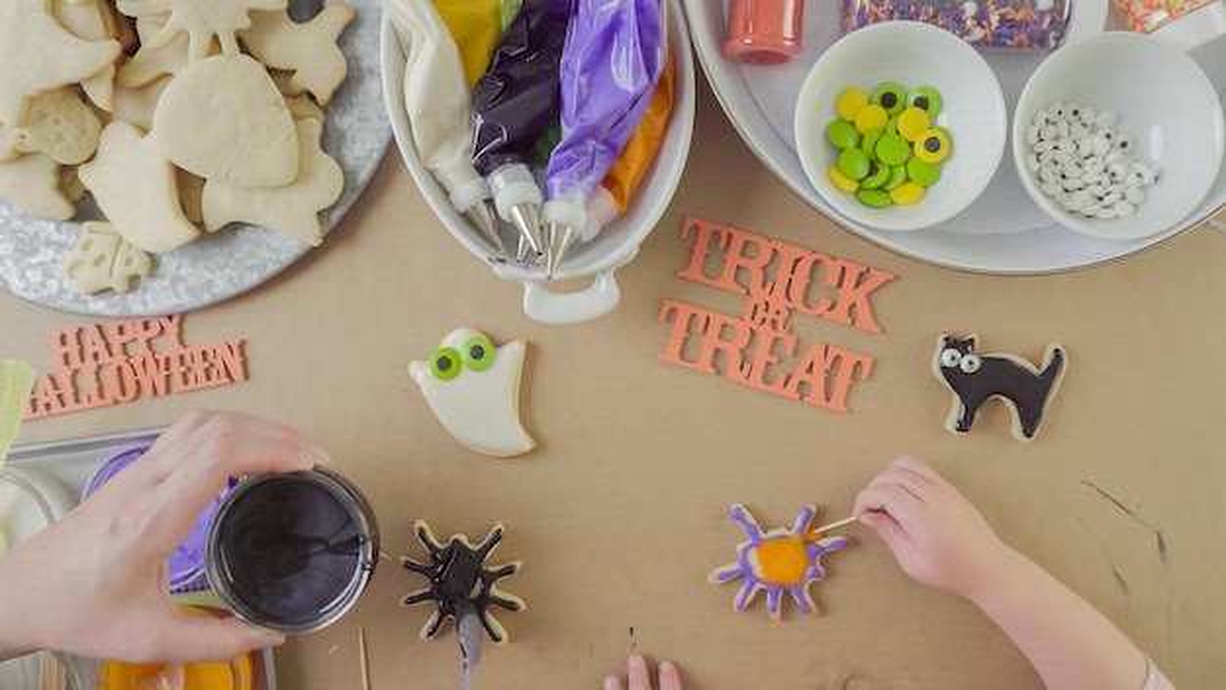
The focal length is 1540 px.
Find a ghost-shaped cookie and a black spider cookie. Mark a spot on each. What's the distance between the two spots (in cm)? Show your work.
Ghost-shaped cookie: pixel (476, 391), depth ~ 84.8 cm
Black spider cookie: pixel (461, 583), depth ~ 84.2 cm
Gap across the image ~ 10.5 cm
Depth gap = 84.8 - 84.2 = 0.6 cm
Total distance = sqrt(gap across the image**2 + depth gap**2) = sqrt(10.5**2 + 0.6**2) = 10.5 cm
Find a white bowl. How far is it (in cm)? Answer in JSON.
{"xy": [907, 71], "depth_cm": 82.7}
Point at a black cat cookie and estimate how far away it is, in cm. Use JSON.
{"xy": [995, 383], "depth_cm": 85.1}
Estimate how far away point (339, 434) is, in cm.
85.8
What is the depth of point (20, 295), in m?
0.845
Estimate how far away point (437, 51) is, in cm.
76.7
